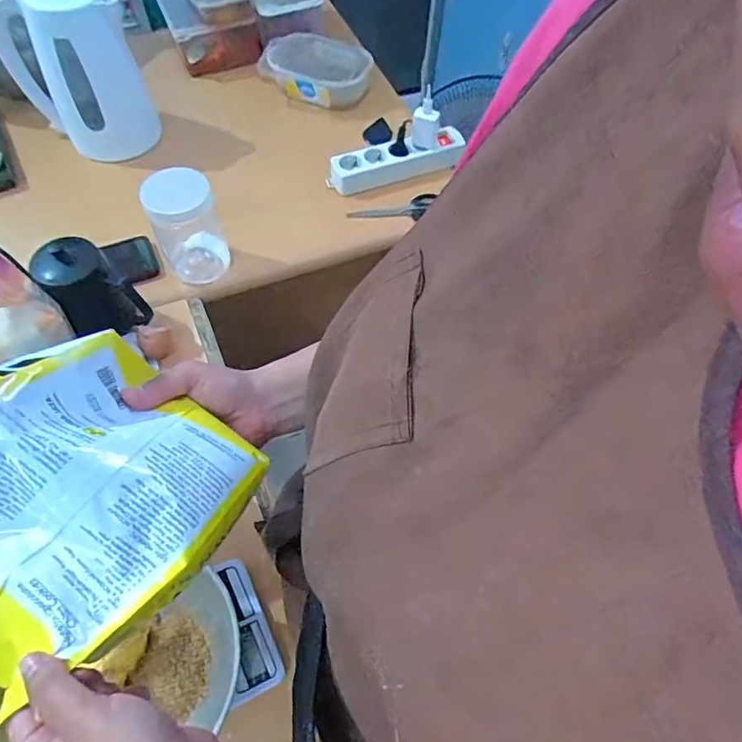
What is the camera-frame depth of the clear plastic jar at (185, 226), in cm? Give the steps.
Opposite edges: (166, 169), (209, 285)
Real size across the view ≈ 17.3 cm
Size in pixels = √((209 - 166)² + (285 - 169)²) = 124 px
Focal length ≈ 520 px
Distance from the camera = focal length · real size / size in pixels = 520 · 17.3 / 124 = 72.5 cm
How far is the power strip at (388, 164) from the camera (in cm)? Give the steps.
Opposite edges: (327, 180), (464, 140)
Real size across the view ≈ 23.8 cm
Size in pixels = √((464 - 327)² + (180 - 140)²) = 143 px
Distance from the camera = focal length · real size / size in pixels = 520 · 23.8 / 143 = 86.5 cm
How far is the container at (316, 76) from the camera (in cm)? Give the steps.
Opposite edges: (261, 56), (369, 84)
Real size across the view ≈ 21.0 cm
Size in pixels = √((369 - 261)² + (84 - 56)²) = 112 px
Distance from the camera = focal length · real size / size in pixels = 520 · 21.0 / 112 = 97.5 cm
